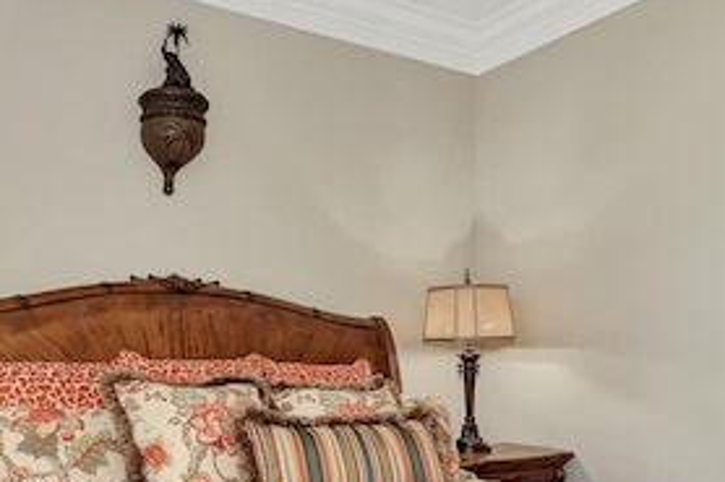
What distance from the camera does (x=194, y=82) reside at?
3.60 metres

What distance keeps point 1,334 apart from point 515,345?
251 centimetres

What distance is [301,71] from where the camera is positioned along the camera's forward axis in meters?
3.96

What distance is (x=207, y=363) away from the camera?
3.06 m

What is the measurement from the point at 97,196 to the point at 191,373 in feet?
2.87

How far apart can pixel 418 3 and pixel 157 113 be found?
1.51 m

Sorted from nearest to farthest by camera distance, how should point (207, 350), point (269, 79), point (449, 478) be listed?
point (449, 478)
point (207, 350)
point (269, 79)

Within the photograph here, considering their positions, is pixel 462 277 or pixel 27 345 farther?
pixel 462 277

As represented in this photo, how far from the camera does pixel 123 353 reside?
2944 mm

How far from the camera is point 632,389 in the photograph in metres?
3.72

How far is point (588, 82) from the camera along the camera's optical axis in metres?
4.11

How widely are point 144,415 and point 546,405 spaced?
2.34m

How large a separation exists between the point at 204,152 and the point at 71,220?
66 cm

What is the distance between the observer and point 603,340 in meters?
3.87

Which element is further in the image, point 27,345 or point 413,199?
point 413,199

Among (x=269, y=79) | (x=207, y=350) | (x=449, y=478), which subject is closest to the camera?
(x=449, y=478)

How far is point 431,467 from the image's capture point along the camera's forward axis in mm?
2423

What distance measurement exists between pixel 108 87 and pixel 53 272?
0.78 metres

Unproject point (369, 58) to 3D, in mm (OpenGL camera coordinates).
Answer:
(19, 860, -4218)

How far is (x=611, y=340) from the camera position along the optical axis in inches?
151

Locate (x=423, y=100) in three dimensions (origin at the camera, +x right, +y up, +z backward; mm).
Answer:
(299, 691, -4407)

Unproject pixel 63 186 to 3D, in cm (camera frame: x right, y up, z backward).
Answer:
(-115, 20, -319)

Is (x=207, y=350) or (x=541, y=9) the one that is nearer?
(x=207, y=350)
